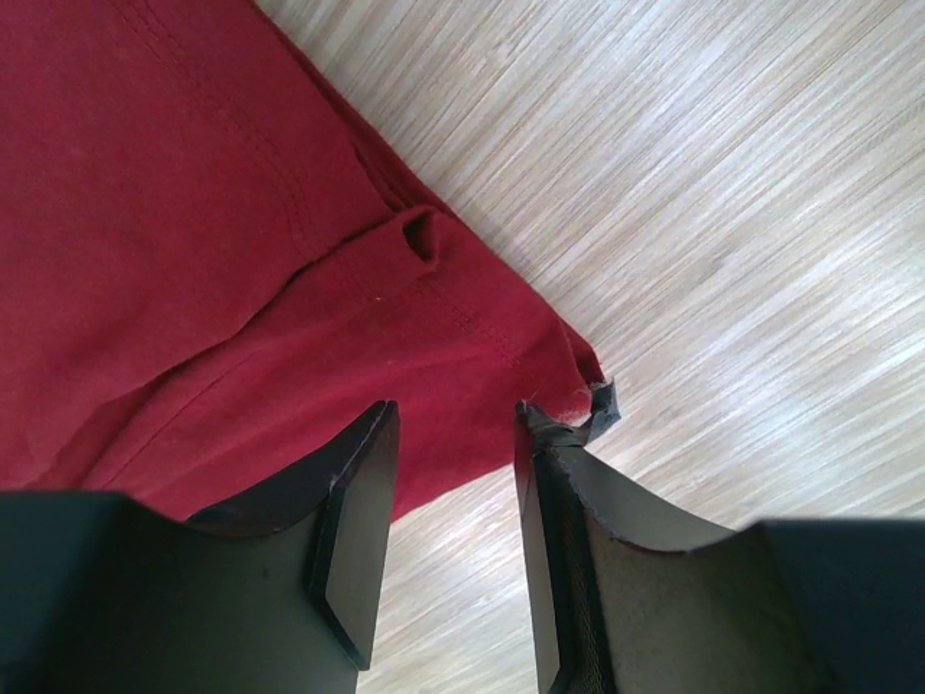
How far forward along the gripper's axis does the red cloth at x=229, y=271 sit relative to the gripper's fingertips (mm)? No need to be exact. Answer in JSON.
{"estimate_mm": 38}
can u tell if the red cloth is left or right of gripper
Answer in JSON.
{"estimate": "left"}
